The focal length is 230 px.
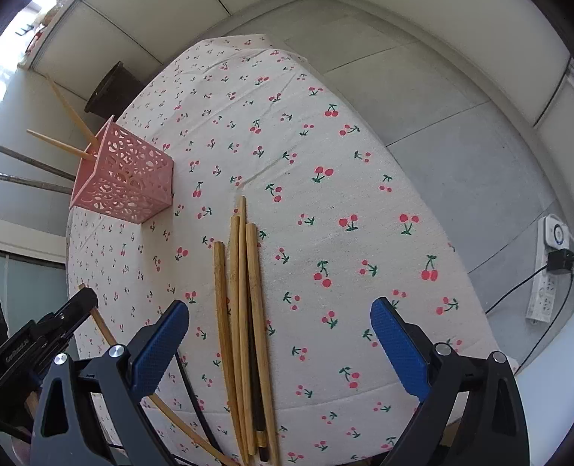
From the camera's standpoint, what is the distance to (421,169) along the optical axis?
1.284 ft

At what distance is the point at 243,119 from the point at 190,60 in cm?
24.8

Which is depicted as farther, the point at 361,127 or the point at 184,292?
the point at 184,292

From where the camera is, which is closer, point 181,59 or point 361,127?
point 361,127

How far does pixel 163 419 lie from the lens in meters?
0.182

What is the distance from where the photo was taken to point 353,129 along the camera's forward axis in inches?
6.89

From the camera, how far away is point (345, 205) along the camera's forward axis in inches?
6.48

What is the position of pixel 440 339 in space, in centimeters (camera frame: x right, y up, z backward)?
(10.5, -7.1, -11.9)

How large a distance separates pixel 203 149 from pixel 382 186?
188 mm

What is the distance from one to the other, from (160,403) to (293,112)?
0.980ft

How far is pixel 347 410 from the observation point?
129 mm

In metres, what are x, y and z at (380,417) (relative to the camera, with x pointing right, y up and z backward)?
(0.070, -0.134, -0.119)

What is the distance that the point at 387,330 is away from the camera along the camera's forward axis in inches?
3.53

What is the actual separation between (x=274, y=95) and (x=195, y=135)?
4.13 inches

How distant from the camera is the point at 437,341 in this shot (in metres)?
0.119

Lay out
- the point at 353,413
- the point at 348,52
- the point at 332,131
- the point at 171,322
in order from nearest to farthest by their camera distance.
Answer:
1. the point at 171,322
2. the point at 353,413
3. the point at 332,131
4. the point at 348,52

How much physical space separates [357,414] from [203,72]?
443mm

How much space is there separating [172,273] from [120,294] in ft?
0.390

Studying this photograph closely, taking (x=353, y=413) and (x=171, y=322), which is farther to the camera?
(x=353, y=413)

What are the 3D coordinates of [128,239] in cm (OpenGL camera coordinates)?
(-21.2, -0.8, -25.7)

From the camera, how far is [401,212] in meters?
0.148

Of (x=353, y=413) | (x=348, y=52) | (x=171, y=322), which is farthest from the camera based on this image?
(x=348, y=52)

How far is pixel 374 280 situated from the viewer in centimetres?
14.6
